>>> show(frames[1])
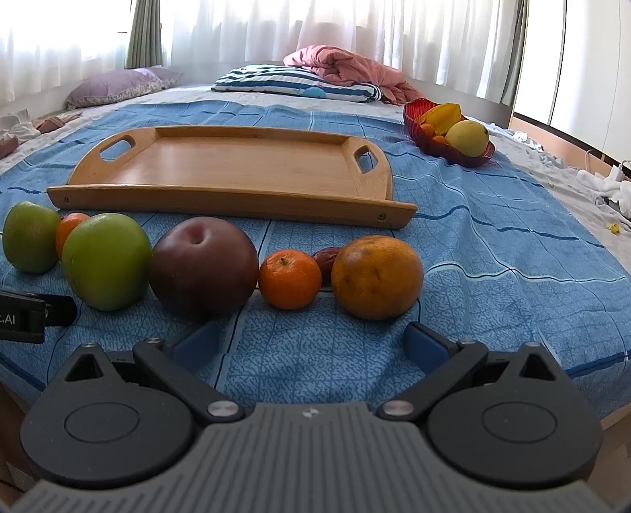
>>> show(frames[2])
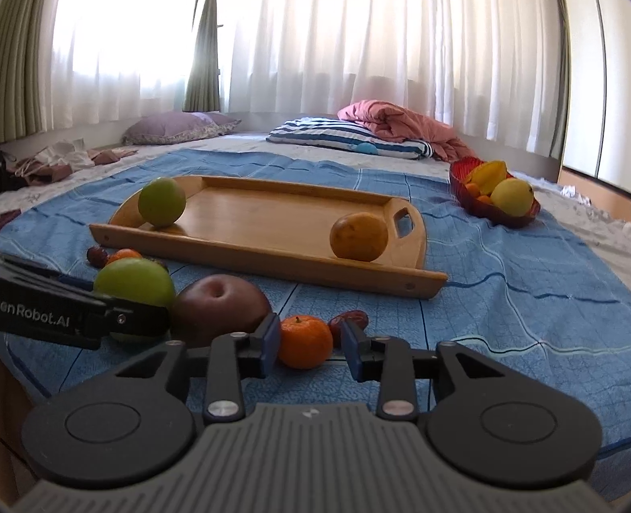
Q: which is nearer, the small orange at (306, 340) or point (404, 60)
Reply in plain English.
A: The nearer one is the small orange at (306, 340).
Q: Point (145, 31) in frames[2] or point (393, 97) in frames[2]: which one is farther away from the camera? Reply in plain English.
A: Point (393, 97) in frames[2] is further.
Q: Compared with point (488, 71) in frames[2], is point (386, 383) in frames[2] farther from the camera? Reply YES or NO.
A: NO.
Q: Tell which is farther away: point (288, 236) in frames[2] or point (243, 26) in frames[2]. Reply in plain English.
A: That would be point (243, 26) in frames[2].
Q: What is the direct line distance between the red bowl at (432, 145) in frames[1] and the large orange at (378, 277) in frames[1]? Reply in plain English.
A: Estimated: 0.467 m.
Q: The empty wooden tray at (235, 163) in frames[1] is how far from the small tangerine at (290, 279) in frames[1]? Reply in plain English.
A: Best guess: 0.235 m.
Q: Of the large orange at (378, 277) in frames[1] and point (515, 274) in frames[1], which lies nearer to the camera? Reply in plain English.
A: I'd say the large orange at (378, 277) in frames[1].
